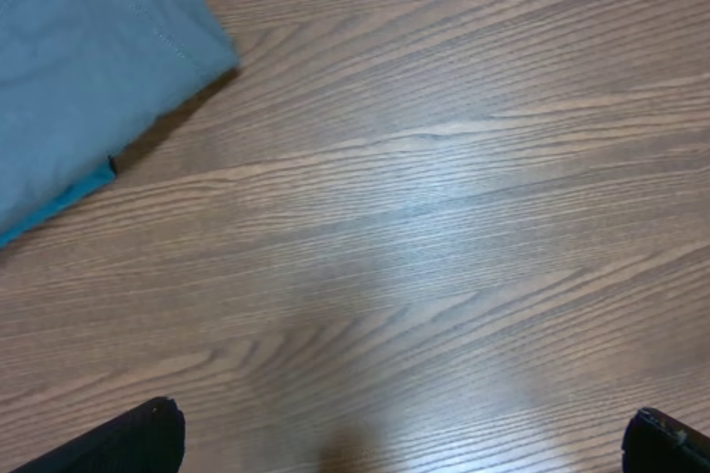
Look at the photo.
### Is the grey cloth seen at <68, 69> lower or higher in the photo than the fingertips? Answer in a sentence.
The grey cloth seen at <68, 69> is higher in the photo.

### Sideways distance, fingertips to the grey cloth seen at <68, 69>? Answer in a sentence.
Measured sideways from the fingers, the position of the grey cloth seen at <68, 69> is 10.2 in left.

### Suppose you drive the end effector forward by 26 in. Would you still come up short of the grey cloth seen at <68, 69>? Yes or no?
No.

